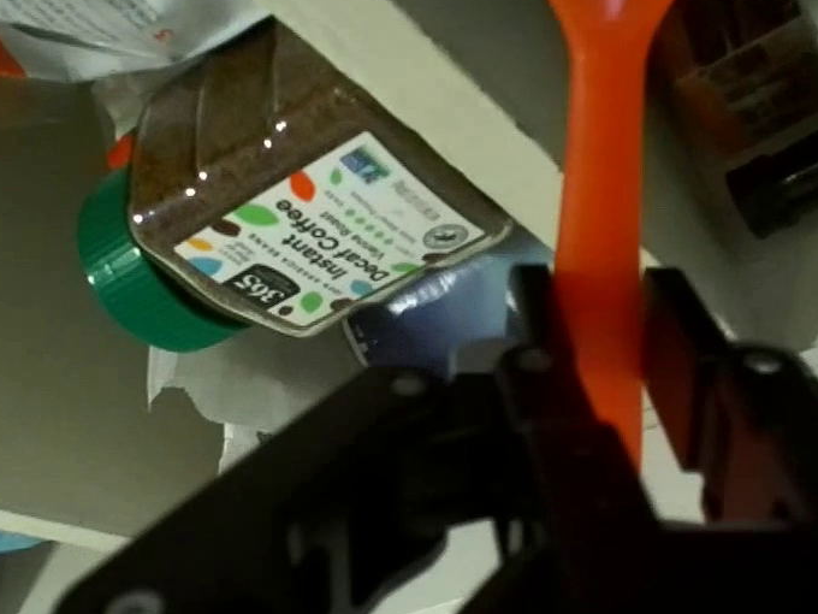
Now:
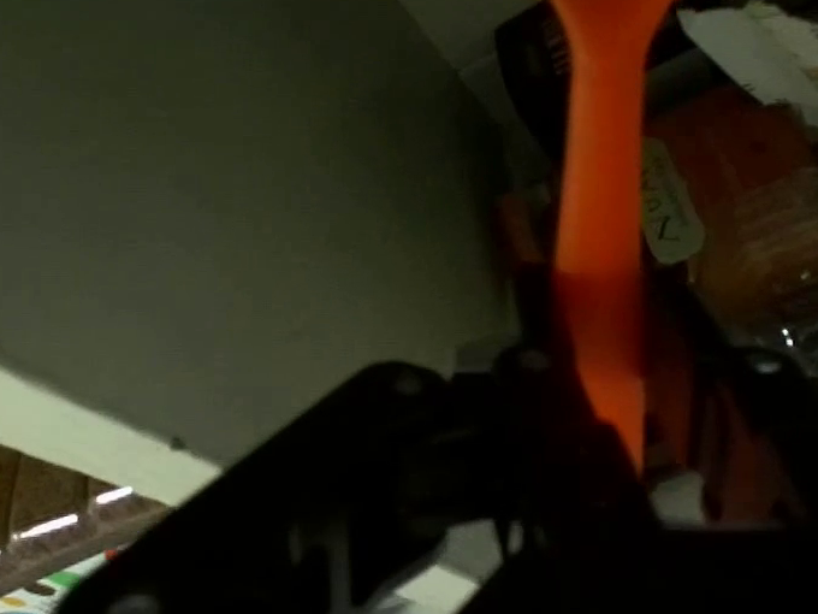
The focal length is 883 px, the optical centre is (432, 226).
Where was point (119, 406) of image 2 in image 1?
out of view
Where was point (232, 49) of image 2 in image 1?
out of view
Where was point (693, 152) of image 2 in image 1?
out of view
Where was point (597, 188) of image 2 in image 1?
moved
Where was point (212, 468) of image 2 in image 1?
[413, 26]
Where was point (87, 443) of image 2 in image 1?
out of view
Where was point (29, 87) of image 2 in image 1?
out of view
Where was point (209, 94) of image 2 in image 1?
out of view
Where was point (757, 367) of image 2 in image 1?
on the gripper
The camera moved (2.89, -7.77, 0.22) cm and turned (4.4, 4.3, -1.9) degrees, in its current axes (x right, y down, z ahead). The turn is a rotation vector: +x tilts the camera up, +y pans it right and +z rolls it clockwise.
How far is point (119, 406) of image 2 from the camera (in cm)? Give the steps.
Match in image 1: out of view, so can't triangulate
Depth ≈ 16.6 cm
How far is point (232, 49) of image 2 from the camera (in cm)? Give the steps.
Match in image 1: out of view, so can't triangulate
Depth ≈ 26.9 cm
